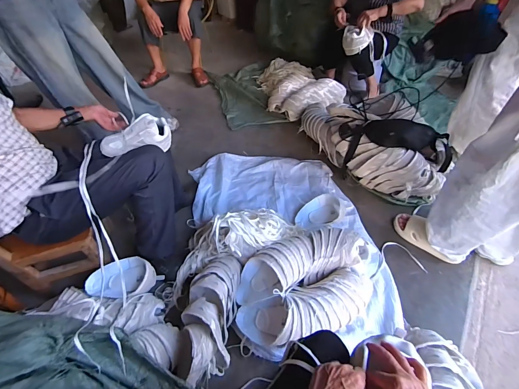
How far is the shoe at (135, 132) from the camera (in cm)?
97.8
